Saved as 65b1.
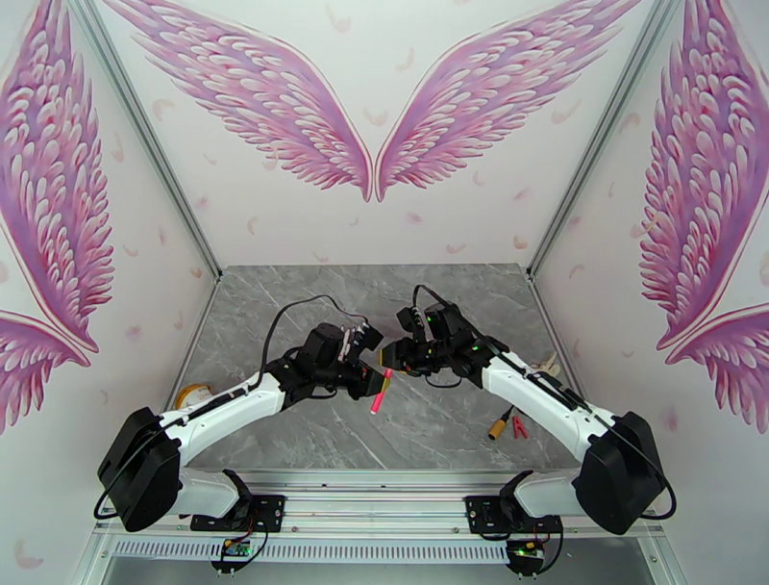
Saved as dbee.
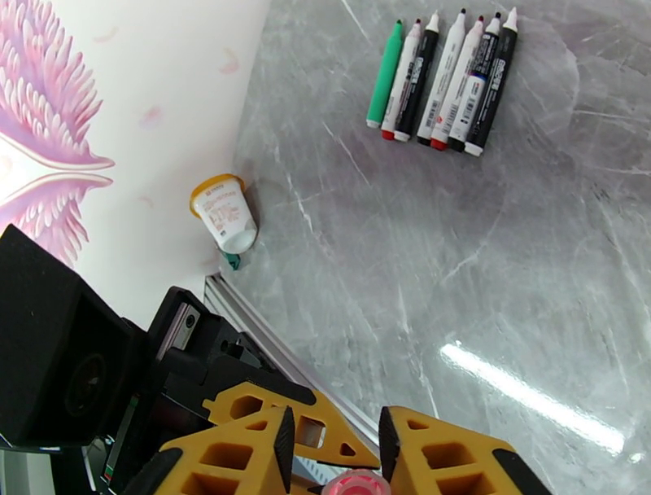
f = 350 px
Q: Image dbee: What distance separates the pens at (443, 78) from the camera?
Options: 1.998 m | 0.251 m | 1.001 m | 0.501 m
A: 0.251 m
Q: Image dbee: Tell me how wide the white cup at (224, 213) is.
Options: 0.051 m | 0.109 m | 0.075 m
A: 0.075 m
